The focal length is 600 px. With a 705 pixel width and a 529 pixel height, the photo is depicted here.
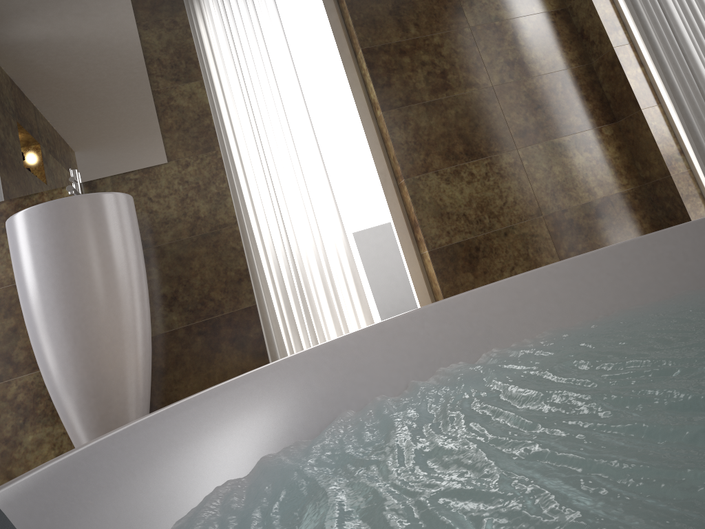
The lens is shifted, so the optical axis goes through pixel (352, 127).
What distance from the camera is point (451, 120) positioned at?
3.04m

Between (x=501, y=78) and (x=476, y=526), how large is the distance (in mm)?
2831

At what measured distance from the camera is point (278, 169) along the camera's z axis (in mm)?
2777

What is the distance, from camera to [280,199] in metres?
2.70

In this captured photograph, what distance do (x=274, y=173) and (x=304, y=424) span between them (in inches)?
68.8

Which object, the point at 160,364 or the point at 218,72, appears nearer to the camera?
the point at 160,364

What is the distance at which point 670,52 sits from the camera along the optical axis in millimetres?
2728

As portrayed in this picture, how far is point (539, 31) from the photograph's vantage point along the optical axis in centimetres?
332

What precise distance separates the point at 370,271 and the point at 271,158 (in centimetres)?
284

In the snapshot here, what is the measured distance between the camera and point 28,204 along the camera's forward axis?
99.4 inches

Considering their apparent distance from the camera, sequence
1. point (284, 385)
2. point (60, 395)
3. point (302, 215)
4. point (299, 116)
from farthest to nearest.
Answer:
1. point (299, 116)
2. point (302, 215)
3. point (60, 395)
4. point (284, 385)

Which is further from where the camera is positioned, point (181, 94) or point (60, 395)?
point (181, 94)

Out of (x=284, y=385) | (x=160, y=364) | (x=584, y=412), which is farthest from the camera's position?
(x=160, y=364)

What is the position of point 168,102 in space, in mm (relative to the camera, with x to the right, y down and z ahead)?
(-861, -115, 2782)

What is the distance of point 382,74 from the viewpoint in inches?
120

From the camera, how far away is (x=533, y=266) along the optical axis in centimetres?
288

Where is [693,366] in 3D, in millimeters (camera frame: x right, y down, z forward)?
(419, 294, 731)

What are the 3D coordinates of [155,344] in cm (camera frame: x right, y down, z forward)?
(-81, 89, 245)

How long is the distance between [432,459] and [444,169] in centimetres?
227

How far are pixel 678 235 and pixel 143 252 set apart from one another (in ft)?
6.72

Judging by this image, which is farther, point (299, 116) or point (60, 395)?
point (299, 116)

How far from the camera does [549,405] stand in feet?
2.53

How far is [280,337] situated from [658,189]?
204 cm
